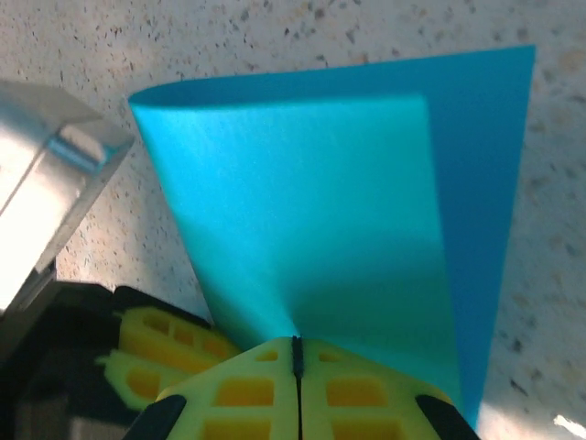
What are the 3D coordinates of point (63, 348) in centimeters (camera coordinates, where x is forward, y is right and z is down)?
(10.0, -6.5, 3.5)

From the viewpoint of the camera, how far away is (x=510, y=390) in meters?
0.085

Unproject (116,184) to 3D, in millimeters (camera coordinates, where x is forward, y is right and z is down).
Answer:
(180, -90, -20)

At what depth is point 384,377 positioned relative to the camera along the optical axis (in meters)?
0.069

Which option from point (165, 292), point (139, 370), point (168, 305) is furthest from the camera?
point (165, 292)

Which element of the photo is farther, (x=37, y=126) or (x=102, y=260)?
(x=102, y=260)

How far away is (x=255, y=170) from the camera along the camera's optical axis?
8.4 cm

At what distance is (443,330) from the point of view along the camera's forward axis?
0.080 meters

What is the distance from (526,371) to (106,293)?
12.7 cm

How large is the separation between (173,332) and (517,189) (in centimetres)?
11.6

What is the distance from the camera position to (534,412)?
0.272ft

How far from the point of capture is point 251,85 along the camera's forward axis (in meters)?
0.114

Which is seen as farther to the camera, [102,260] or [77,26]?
[102,260]

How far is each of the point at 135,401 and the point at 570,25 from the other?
12.9cm

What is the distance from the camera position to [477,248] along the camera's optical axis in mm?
75

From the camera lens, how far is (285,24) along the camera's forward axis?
106 mm

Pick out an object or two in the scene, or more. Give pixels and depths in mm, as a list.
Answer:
- table (274,27): 109 mm
